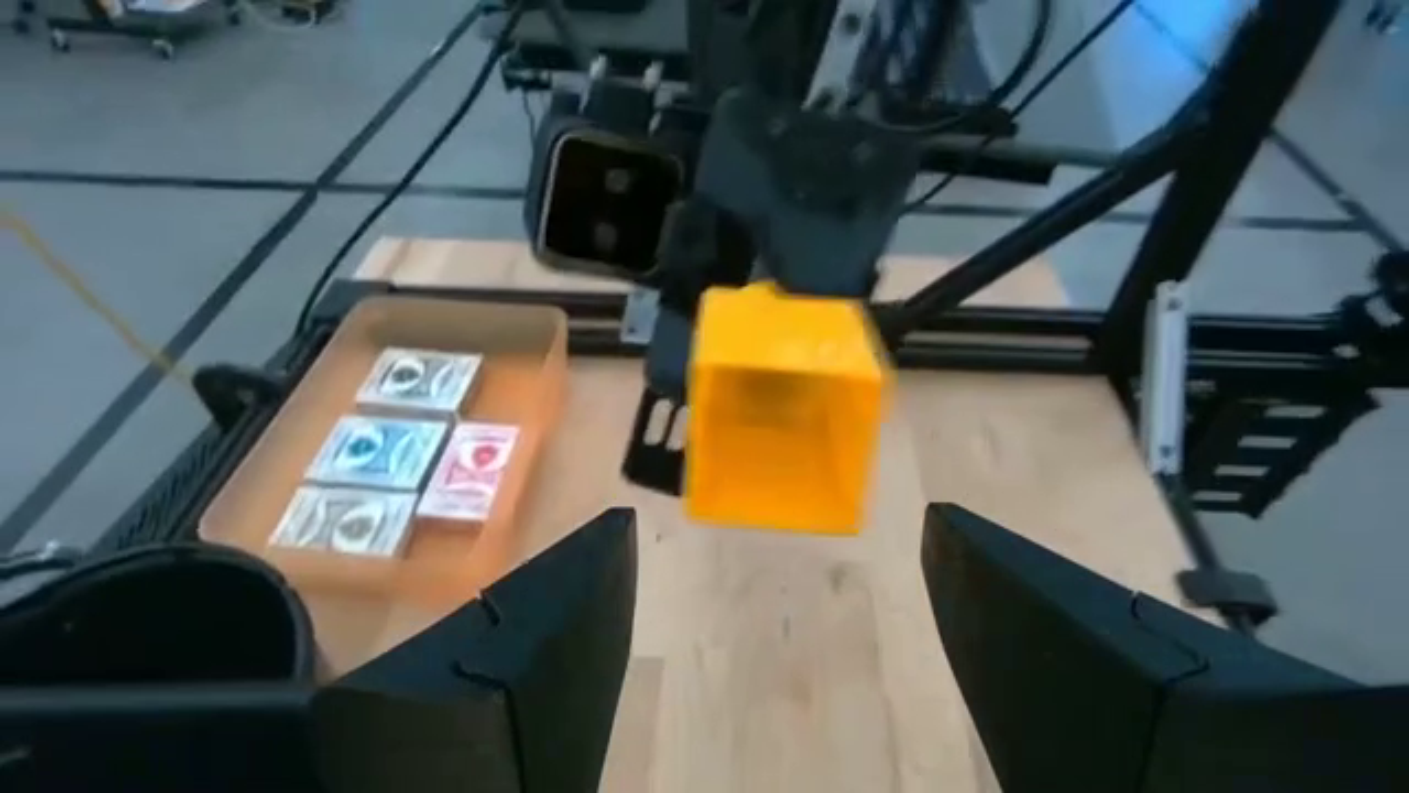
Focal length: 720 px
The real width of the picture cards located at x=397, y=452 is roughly 9.0 centimeters.
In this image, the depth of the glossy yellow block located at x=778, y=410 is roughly 11.7 centimeters.
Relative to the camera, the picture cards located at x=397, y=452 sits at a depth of 54.9 centimeters.
